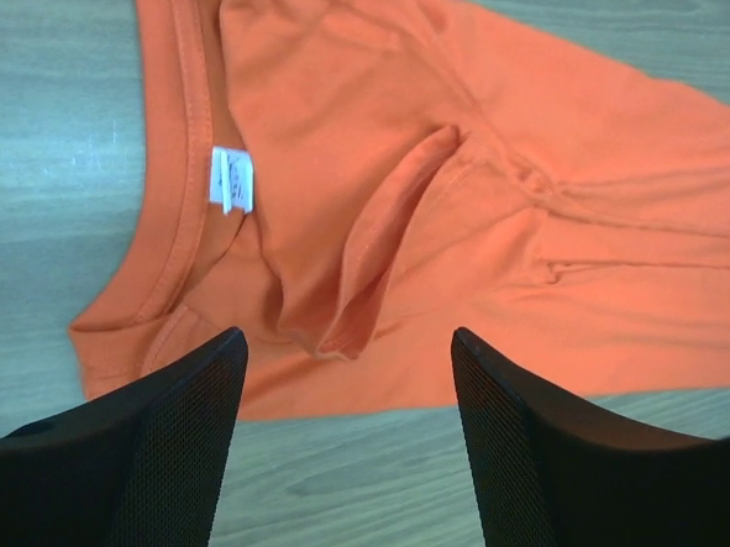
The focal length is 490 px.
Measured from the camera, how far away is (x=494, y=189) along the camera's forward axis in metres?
0.288

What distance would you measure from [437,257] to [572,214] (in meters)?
0.103

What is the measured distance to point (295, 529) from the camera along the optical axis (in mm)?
271

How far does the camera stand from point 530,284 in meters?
0.308

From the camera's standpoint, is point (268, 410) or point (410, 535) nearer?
point (268, 410)

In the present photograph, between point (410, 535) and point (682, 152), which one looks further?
point (682, 152)

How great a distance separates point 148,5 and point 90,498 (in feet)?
0.683

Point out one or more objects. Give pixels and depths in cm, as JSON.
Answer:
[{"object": "white tag", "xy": [230, 179], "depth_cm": 22.3}]

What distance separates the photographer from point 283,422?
0.852 feet

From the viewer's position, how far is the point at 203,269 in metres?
0.226

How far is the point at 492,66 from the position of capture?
0.902 feet

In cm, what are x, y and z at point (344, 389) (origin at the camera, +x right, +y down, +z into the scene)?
(-1.1, 6.3, 26.4)

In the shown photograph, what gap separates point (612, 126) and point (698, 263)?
0.142m

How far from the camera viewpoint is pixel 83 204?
21.1 centimetres

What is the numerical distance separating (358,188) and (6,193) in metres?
0.157

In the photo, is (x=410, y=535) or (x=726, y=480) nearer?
(x=726, y=480)

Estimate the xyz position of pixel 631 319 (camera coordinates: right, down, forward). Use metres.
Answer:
(0.194, 0.033, 0.349)

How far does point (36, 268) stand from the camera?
0.681 feet
